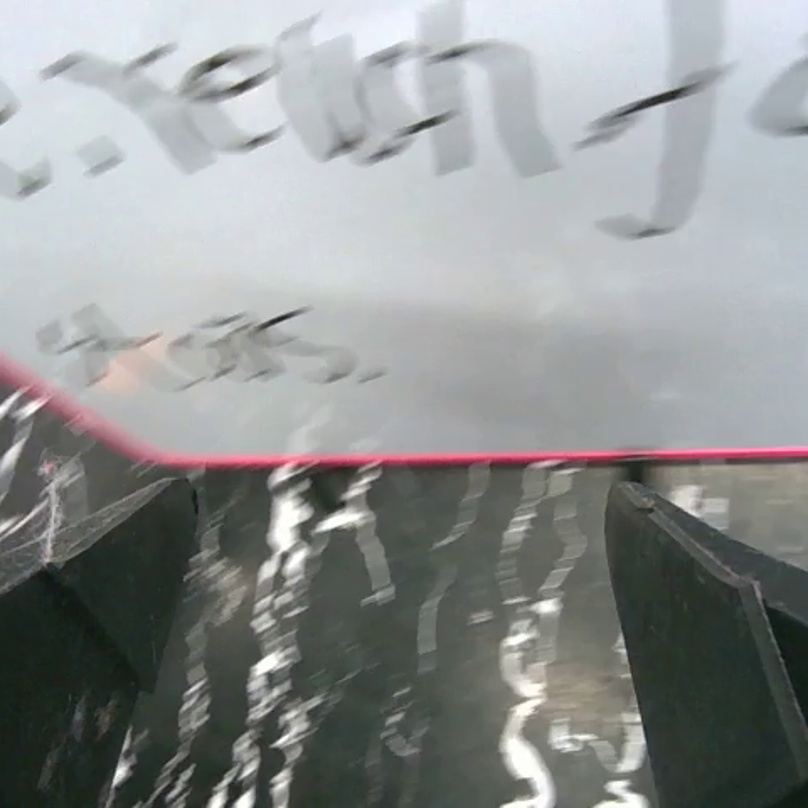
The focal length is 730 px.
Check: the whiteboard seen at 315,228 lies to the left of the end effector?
yep
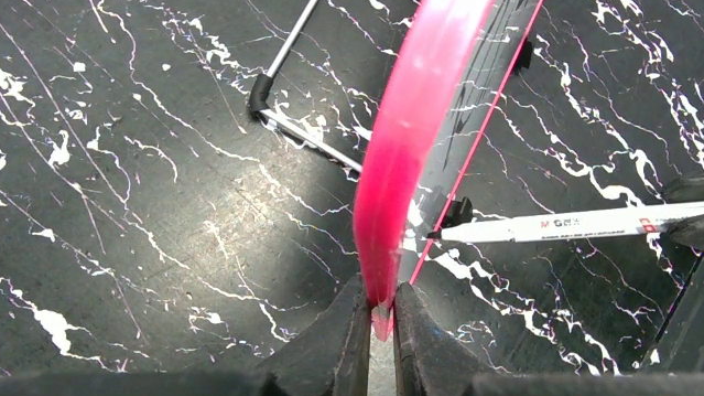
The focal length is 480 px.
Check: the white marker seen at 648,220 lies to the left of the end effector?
nope
